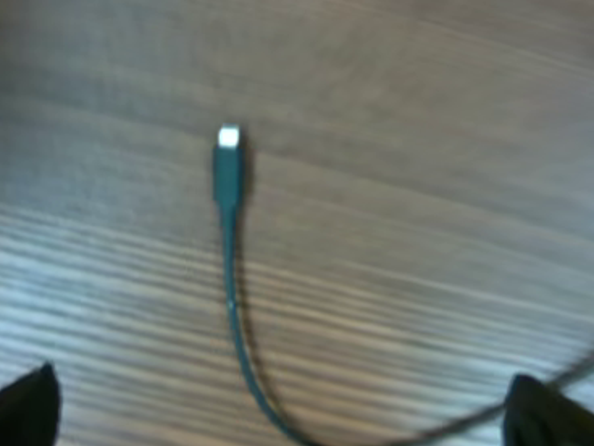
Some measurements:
**Question:** Which of the two, pixel column 196, row 273 or pixel column 184, row 13, is further from the camera?
**Answer:** pixel column 196, row 273

**Question:** What's the z-distance of pixel column 351, row 246 from the camera? Report lengths in millimetres.
**Answer:** around 221mm

**Question:** Pixel column 163, row 262 from pixel column 196, row 273, distance? Report lengths in millimetres.
**Answer:** around 15mm

**Question:** Let me know the depth of pixel column 312, row 202. Report lengths in millimetres.
**Answer:** around 215mm

